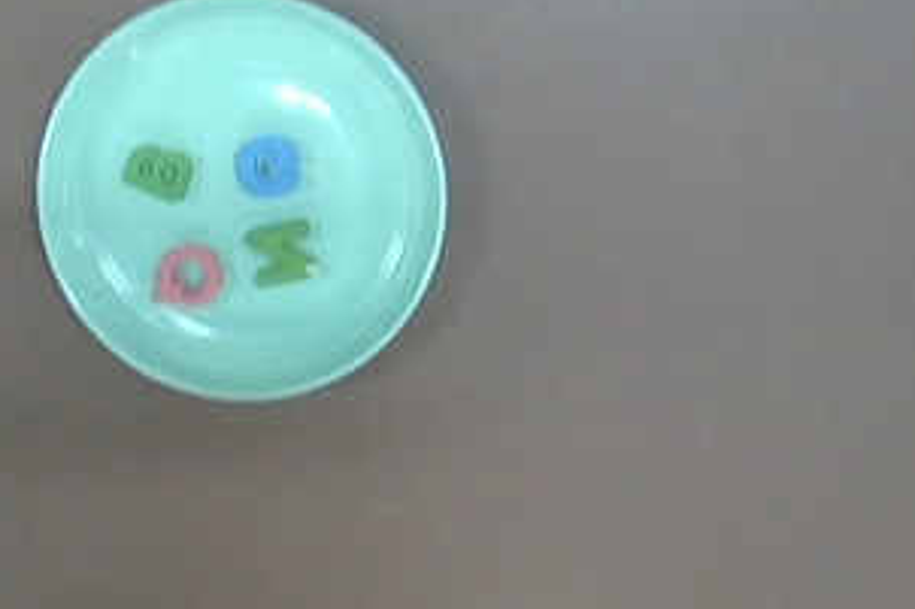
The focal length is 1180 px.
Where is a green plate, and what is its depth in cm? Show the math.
Position in the image: (240, 189)
Edge pixels: (40, 195), (443, 195)
Apparent size = 443 - 40 = 403 px
Physical size ≈ 19.6 cm
Distance = focal length · physical size / apparent size = 1180 · 19.6 / 403 = 57.4 cm
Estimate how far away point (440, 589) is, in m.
0.639
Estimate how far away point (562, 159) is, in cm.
58.8
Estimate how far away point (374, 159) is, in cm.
58.4
